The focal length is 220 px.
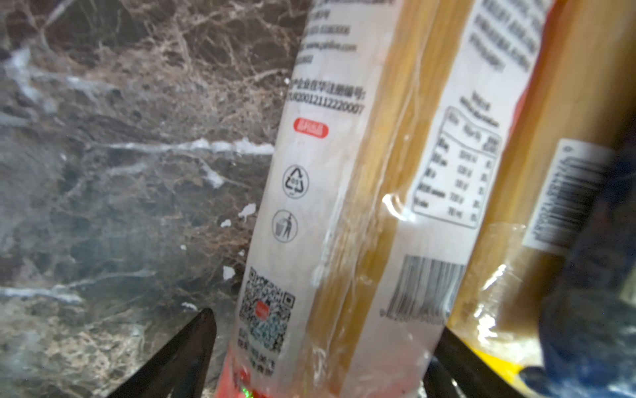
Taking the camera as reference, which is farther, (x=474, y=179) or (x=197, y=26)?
(x=197, y=26)

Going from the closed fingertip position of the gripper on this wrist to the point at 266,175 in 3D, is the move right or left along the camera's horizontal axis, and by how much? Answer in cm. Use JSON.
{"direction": "left", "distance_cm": 2.0}

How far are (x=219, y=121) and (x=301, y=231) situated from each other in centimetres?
6.4

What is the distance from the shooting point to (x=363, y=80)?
62mm

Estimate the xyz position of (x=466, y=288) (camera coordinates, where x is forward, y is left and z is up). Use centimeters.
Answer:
(9.1, -6.3, -3.6)

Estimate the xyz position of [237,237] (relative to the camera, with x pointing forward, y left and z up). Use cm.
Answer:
(10.7, 3.6, -2.0)

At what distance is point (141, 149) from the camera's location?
0.326ft

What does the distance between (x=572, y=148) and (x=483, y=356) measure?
0.081 meters

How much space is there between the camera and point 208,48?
9.5cm

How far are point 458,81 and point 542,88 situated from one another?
0.174ft

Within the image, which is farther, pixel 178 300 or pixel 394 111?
pixel 178 300

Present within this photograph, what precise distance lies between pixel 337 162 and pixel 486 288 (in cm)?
8.1

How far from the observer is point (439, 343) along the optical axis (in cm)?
7.5

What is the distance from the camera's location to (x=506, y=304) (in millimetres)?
87

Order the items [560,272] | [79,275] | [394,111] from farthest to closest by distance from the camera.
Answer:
[79,275] → [560,272] → [394,111]

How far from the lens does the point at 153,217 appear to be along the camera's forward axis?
10.4cm

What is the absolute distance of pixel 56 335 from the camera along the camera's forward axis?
0.111 metres

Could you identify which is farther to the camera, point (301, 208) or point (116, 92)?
point (116, 92)

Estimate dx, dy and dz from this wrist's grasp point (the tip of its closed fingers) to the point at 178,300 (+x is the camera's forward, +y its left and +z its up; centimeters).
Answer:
(1.6, 6.5, 0.1)

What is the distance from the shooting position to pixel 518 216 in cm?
8.7

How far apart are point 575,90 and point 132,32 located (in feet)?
0.563

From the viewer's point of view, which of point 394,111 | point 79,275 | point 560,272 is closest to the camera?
point 394,111

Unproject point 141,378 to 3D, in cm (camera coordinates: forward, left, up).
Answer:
(6.1, 4.6, -4.7)

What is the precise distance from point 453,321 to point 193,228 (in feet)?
0.391

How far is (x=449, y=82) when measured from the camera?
6.0 cm

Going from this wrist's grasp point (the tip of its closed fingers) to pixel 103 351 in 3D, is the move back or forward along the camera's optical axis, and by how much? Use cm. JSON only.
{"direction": "forward", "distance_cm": 1.9}

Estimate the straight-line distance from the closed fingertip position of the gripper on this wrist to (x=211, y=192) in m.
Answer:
0.069
